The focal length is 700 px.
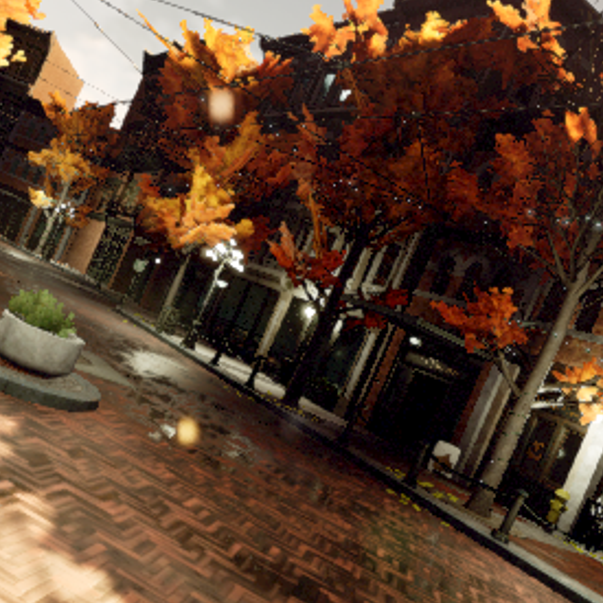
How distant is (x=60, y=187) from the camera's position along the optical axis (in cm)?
4586

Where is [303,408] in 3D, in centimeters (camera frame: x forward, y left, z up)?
(1872, 6, -281)

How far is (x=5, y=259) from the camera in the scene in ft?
87.9

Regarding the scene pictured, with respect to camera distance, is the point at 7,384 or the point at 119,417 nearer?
the point at 7,384

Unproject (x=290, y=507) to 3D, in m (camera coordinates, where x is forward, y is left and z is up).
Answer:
(7.94, 0.17, -2.30)

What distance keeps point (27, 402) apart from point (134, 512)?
7.89 ft

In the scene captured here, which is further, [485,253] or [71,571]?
[485,253]

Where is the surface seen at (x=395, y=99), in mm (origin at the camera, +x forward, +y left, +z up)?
(16618, -2057, 4675)

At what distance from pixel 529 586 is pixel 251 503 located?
15.0 ft

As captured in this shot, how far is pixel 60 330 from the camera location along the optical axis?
791cm

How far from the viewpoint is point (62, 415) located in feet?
23.8

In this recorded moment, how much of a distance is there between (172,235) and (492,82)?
10890mm

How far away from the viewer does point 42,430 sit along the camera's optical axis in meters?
6.37

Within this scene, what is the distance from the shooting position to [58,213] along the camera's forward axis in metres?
42.5

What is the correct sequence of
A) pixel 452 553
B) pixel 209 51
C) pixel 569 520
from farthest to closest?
pixel 209 51, pixel 569 520, pixel 452 553

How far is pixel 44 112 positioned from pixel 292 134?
2663 cm

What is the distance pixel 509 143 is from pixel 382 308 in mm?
5869

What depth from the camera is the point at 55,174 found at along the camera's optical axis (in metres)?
41.9

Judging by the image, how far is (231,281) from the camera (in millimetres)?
29478

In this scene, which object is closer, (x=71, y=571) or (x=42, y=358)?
(x=71, y=571)

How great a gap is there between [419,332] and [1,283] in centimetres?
1117

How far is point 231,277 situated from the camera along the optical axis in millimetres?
29444

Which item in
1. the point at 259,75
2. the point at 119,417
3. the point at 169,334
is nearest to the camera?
the point at 119,417
